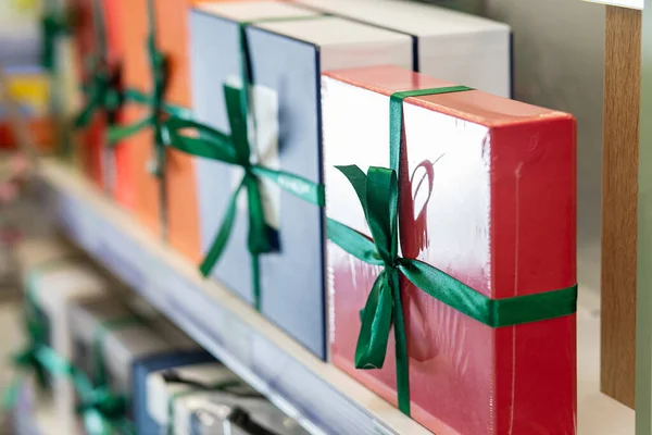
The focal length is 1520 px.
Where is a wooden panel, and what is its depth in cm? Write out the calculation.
Location: (621, 202)
Edge pixels: (621, 401), (624, 10)
Size in the image = √((624 − 621)² + (401 − 10)²) = 391 px
Real size ≈ 24.1 cm
Distance from the camera = focal length × real size / size in the image = 1520 × 24.1 / 391 = 93.7 cm
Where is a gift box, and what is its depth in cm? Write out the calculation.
Location: (53, 312)
Edge pixels: (60, 258), (62, 423)
Size in the image = √((62 − 60)² + (423 − 258)²) = 165 px
Real size ≈ 17.3 cm
Distance from the camera = focal length × real size / size in the image = 1520 × 17.3 / 165 = 159.4 cm
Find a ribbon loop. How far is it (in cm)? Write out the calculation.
Location: (376, 324)
Edge pixels: (366, 369), (387, 270)
Size in the image = √((387 − 366)² + (369 − 270)²) = 101 px
Real size ≈ 6.2 cm
Distance from the camera = focal length × real size / size in the image = 1520 × 6.2 / 101 = 93.3 cm
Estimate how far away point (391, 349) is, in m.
0.950
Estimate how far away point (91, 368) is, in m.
1.480
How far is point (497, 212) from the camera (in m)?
0.833
